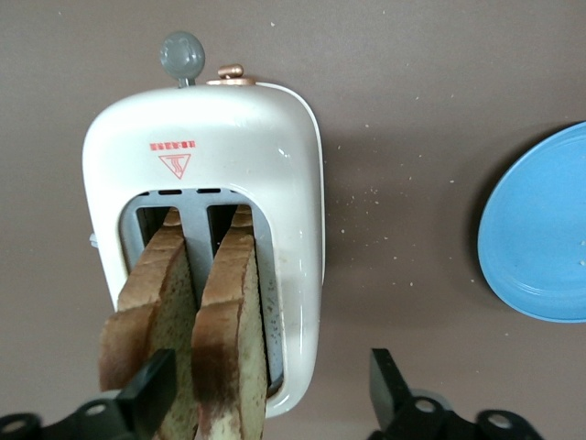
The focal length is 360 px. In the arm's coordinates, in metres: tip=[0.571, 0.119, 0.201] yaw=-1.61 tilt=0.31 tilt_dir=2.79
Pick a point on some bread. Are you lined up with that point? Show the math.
Bread: pixel (229, 361)
Spot straight below the gripper: (285, 300)
Offset right in the image: about -0.015 m
Offset up in the image: about 0.012 m (as if seen from straight overhead; perspective puts the point's pixel below the landing spot)
Image right, in the arm's axes = (cos(yaw), sin(yaw)) = (cos(-1.61), sin(-1.61)) = (-0.039, -0.999)
Image up, in the arm's axes = (-sin(yaw), cos(yaw)) = (0.999, -0.039)
Move = offset right * image right + offset up * image up = -0.015 * (-0.039, -0.999) + 0.012 * (0.999, -0.039) = (0.013, 0.015) m
Goal = tip + move = (0.571, 0.119) + (0.013, 0.015) = (0.584, 0.134) m
Length of the move = sqrt(0.013^2 + 0.015^2) = 0.01985 m
Lined up (within 0.02 m)? 0.01985 < 0.02, so yes
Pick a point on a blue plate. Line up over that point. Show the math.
Blue plate: pixel (532, 234)
Spot straight below the gripper: (285, 300)
Offset right in the image: about 0.222 m
Offset up in the image: about -0.023 m (as if seen from straight overhead; perspective puts the point's pixel above the landing spot)
Image right, in the arm's axes = (cos(yaw), sin(yaw)) = (cos(-1.61), sin(-1.61)) = (-0.039, -0.999)
Image up, in the arm's axes = (-sin(yaw), cos(yaw)) = (0.999, -0.039)
Move = offset right * image right + offset up * image up = 0.222 * (-0.039, -0.999) + (-0.023) * (0.999, -0.039) = (-0.032, -0.221) m
Goal = tip + move = (0.571, 0.119) + (-0.032, -0.221) = (0.539, -0.102) m
Length of the move = sqrt((-0.032)^2 + (-0.221)^2) = 0.223 m
Lined up already (within 0.02 m)? 0.223 >= 0.02, so no
